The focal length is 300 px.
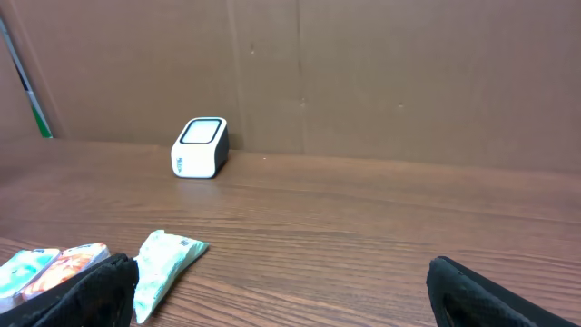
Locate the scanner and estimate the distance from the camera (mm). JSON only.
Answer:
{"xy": [201, 148], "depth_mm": 562}

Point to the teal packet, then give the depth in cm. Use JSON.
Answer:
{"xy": [168, 259], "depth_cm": 33.4}

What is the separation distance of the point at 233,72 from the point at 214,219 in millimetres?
337

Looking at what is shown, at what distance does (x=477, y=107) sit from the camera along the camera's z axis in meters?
0.523

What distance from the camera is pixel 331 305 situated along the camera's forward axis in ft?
0.985

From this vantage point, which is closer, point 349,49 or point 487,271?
point 487,271

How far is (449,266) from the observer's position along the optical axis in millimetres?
83

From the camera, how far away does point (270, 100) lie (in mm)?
636

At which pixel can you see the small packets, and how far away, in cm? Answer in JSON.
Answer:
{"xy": [45, 267], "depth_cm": 33.2}

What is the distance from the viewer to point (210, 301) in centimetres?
31.3

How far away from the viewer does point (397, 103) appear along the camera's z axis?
0.562 meters

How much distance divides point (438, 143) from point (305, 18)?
1.150ft

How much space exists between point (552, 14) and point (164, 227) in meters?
0.664

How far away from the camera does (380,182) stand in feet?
1.739

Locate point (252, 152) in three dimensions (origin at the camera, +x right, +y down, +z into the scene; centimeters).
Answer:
(-8.2, -2.4, 69.1)

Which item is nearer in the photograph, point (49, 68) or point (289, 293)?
point (289, 293)

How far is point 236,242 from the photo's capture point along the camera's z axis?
400 millimetres

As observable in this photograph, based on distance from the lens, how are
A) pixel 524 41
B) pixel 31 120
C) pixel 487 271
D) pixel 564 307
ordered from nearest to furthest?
1. pixel 564 307
2. pixel 487 271
3. pixel 524 41
4. pixel 31 120

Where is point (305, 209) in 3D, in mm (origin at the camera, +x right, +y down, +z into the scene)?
(28, 74, 463)

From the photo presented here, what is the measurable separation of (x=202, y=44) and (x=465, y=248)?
60.3cm
